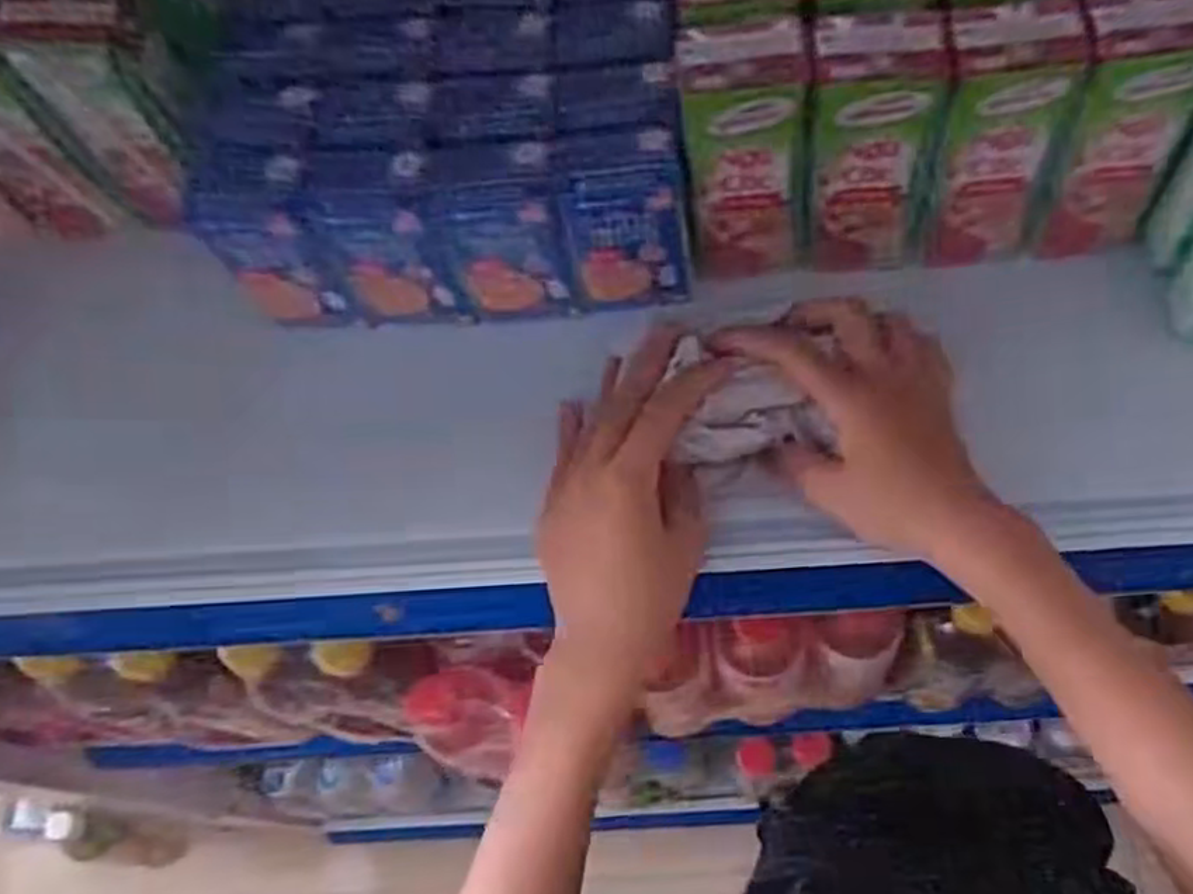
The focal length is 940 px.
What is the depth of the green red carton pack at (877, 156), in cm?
41.1
